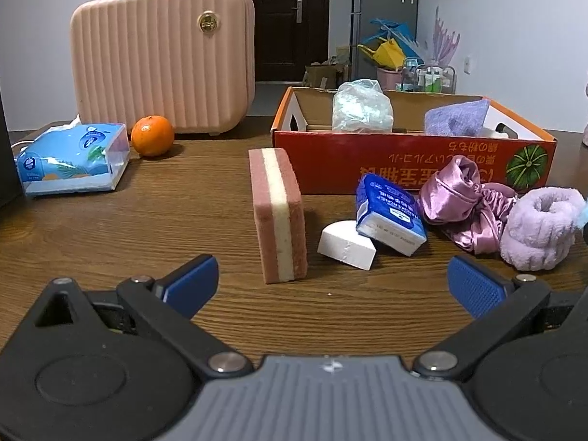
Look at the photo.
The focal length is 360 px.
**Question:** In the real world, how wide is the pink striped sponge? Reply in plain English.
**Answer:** Maybe 0.032 m.

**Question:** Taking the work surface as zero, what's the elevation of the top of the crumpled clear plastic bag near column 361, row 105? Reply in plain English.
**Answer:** Its top is 0.111 m up.

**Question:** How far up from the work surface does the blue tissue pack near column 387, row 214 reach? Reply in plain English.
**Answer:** It stands 0.043 m high.

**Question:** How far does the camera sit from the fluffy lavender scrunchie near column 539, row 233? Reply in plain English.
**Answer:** Maybe 0.245 m.

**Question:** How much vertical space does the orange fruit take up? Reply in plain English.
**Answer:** It stands 0.048 m high.

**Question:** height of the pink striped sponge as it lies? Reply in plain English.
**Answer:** It stands 0.070 m high.

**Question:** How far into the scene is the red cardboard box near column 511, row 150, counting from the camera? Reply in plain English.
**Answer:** It's roughly 0.366 m from the lens.

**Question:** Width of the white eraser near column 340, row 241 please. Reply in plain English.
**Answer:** 0.043 m wide.

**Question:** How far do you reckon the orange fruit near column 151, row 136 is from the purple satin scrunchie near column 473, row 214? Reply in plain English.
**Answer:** Estimated: 0.406 m.

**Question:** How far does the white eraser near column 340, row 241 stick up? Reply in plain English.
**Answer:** I'd say 0.027 m.

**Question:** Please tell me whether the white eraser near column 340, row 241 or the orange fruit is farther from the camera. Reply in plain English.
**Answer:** My answer is the orange fruit.

